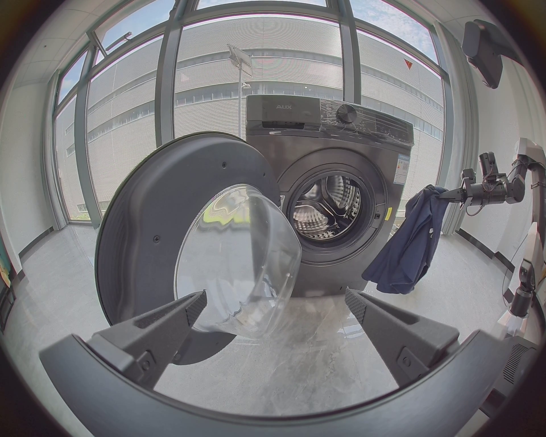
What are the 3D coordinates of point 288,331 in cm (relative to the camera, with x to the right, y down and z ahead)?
(7.0, 48.8, 54.0)

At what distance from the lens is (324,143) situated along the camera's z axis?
1.306 ft

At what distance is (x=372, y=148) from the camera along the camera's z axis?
394mm

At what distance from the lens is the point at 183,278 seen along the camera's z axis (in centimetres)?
16.0

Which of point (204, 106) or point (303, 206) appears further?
point (204, 106)

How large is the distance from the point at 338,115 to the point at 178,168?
43.9 centimetres

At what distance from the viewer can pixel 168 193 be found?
12.9 cm

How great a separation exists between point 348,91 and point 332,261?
1.228 metres

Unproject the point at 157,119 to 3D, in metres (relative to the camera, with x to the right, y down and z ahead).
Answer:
(-0.880, -0.760, 0.821)

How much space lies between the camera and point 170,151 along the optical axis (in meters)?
0.135

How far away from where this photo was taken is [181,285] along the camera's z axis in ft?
0.522

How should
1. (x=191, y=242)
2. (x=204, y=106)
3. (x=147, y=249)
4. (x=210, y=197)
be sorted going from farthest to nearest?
(x=204, y=106), (x=210, y=197), (x=191, y=242), (x=147, y=249)

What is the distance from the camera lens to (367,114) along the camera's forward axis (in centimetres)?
35.0

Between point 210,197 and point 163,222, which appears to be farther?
point 210,197

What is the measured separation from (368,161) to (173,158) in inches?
20.62

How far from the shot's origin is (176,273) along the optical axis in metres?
0.151

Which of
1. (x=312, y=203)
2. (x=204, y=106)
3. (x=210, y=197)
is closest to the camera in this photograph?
(x=210, y=197)

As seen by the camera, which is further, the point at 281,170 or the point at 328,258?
the point at 328,258

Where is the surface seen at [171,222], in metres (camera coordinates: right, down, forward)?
(-0.107, 0.004, 0.137)

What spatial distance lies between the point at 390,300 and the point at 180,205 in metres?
1.017

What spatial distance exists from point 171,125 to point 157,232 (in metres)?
1.352

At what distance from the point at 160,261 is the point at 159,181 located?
0.082 meters

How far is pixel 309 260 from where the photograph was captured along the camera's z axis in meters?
0.587
